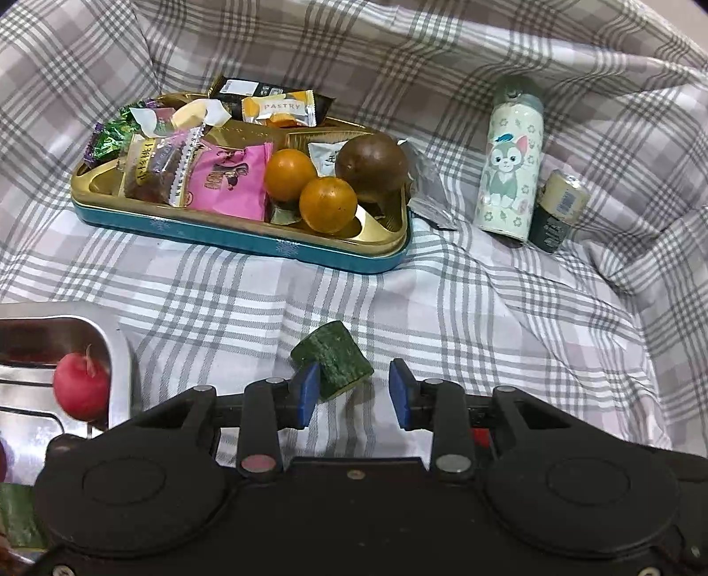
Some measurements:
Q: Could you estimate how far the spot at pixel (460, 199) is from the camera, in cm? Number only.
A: 35.9
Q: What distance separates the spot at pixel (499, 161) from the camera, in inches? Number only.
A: 11.9
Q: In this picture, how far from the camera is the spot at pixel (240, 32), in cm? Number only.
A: 27.1
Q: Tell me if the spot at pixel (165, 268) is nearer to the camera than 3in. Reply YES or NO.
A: NO
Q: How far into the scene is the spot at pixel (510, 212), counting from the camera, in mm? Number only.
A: 302
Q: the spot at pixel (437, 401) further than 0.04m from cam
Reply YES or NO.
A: YES
